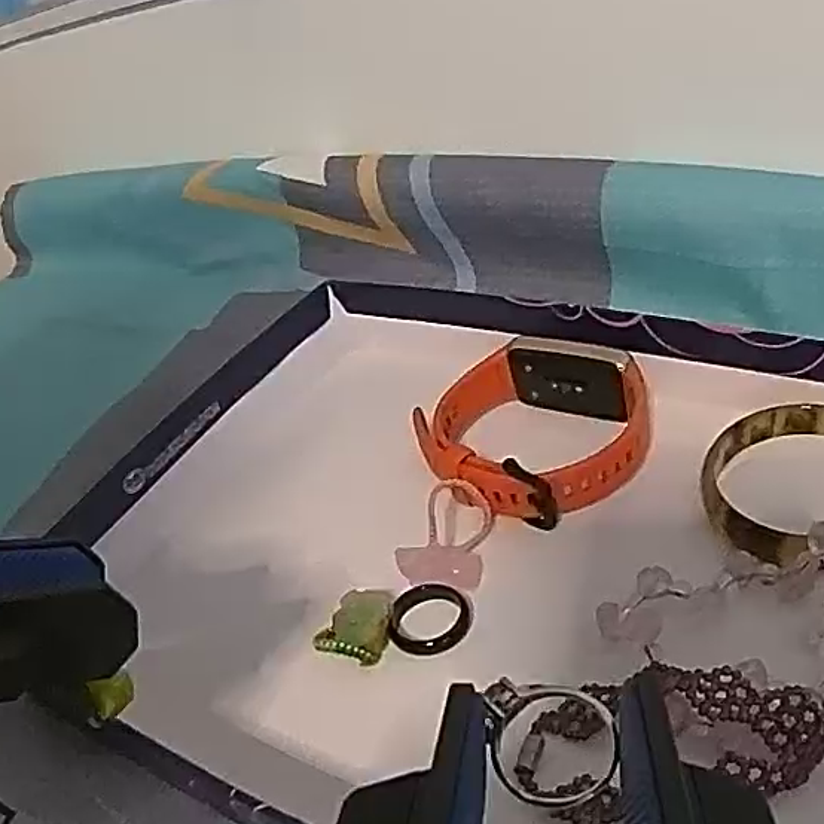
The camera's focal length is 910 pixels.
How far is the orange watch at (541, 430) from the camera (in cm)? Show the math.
Real size ≈ 6.4 cm
Edge pixels: (463, 483), (637, 366)
Size in pixels = √((637 − 463)² + (483 − 366)²) = 210 px
Distance = focal length × real size / size in pixels = 910 × 6.4 / 210 = 27.7 cm
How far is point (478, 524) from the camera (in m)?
0.265
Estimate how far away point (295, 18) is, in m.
0.372
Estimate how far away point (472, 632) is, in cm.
23.5
